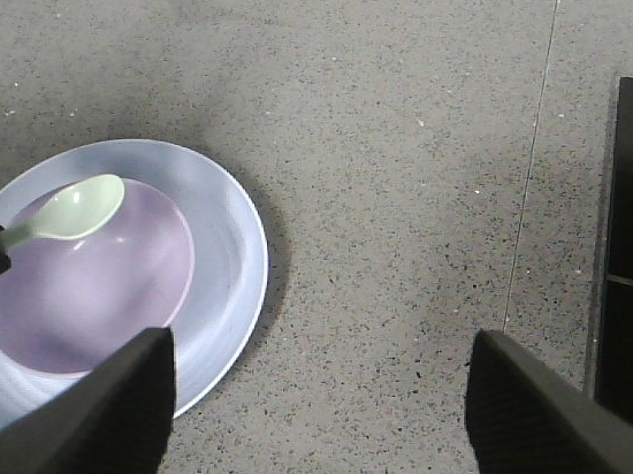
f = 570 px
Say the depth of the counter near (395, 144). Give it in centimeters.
Around 47 cm.
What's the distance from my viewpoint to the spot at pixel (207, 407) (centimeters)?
About 38 cm from the camera.
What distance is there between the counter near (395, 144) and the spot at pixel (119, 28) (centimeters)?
Straight line: 29 cm.
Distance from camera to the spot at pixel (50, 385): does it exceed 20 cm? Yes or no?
Yes.
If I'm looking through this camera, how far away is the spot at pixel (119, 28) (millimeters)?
Depth: 548 mm.
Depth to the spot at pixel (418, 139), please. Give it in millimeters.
Its depth is about 467 mm.
